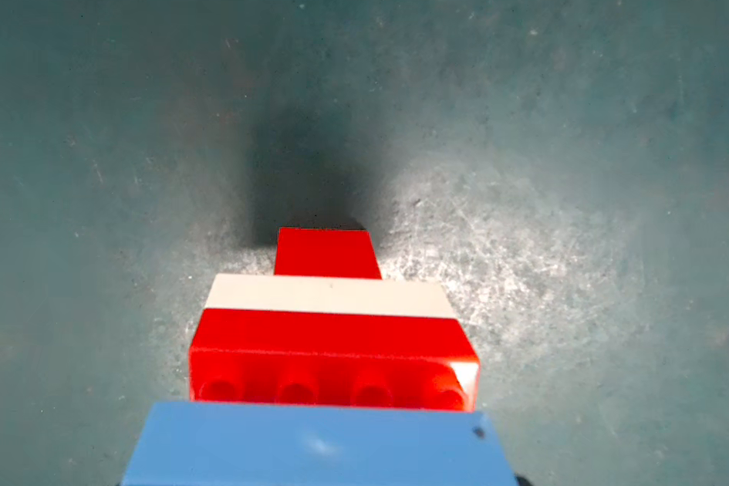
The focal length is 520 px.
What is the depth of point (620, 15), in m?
0.159
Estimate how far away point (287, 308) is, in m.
0.111
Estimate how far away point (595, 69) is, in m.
0.164
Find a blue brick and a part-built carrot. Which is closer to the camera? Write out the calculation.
Blue brick: pixel (315, 459), depth ≈ 7.8 cm
Part-built carrot: pixel (330, 341), depth ≈ 10.1 cm
Comparison: 7.8 < 10.1
Closer: blue brick
